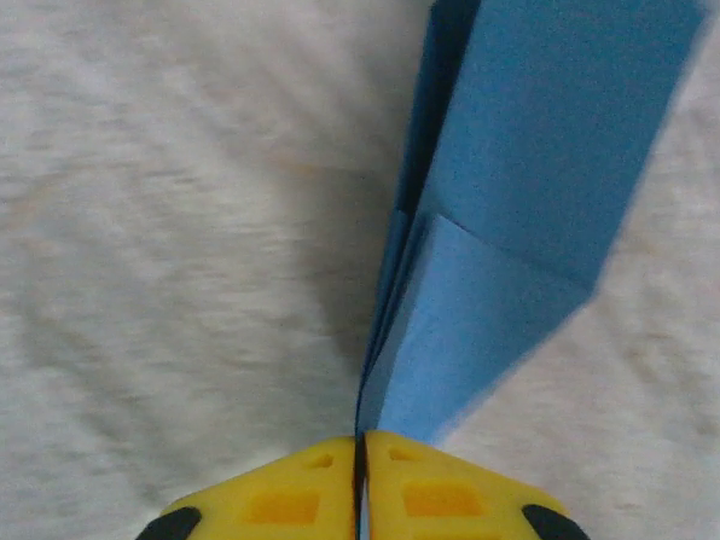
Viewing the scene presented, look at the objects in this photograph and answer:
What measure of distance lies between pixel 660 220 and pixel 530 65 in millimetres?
76

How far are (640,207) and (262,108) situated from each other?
13.1cm

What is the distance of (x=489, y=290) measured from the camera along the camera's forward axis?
0.133 m

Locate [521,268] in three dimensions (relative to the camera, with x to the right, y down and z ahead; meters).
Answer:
(0.047, 0.000, 0.138)

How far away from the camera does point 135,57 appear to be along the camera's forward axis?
0.095 metres

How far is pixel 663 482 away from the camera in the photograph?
165 mm

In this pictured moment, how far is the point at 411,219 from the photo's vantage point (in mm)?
121

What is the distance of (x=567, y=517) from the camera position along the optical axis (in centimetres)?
6.1

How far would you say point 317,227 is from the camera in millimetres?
111

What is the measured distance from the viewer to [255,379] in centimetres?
10.4

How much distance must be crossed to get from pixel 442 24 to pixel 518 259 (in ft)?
0.221

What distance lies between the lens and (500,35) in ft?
0.432

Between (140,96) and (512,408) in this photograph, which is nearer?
(140,96)

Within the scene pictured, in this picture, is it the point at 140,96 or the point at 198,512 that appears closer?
the point at 198,512

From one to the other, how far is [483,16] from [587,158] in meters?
0.055

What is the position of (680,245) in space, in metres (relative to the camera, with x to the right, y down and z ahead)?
(0.116, -0.009, 0.171)

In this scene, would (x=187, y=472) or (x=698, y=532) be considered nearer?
(x=187, y=472)

